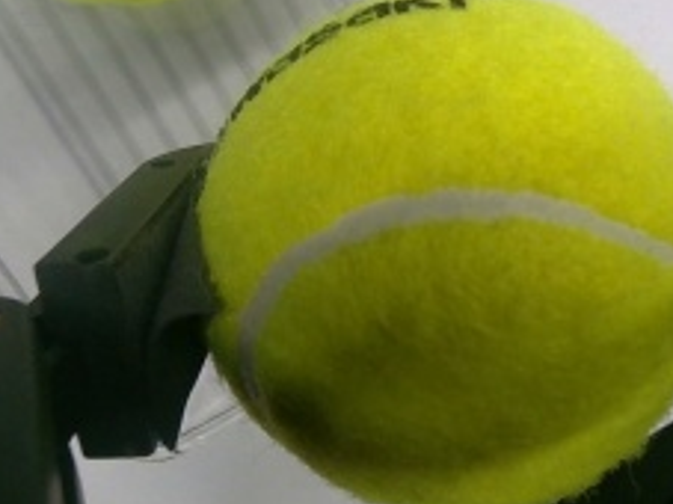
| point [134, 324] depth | 8 cm |
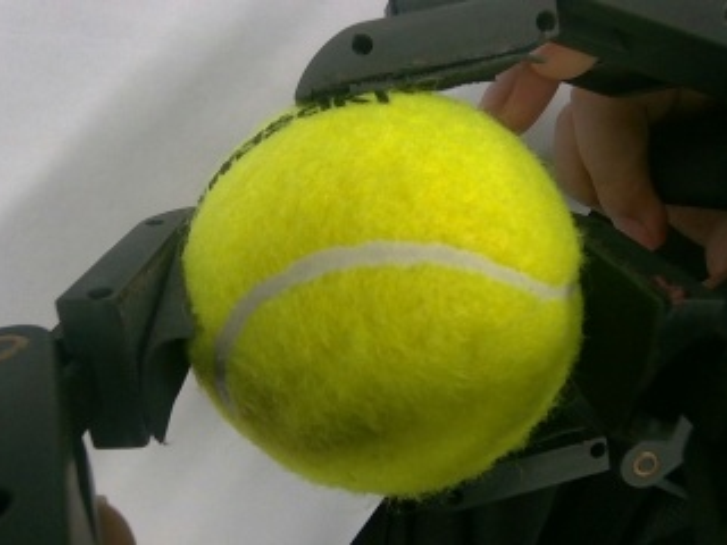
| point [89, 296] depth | 7 cm |
